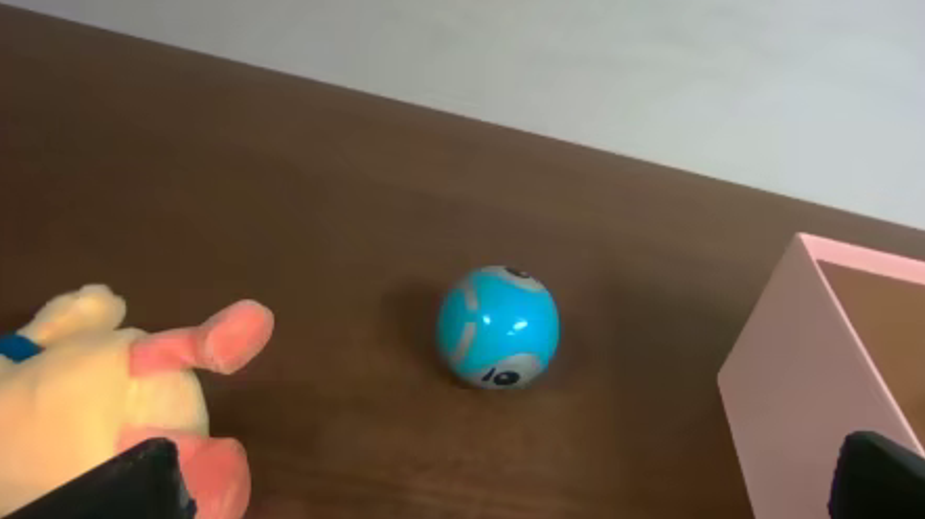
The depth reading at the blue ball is 0.31 meters.
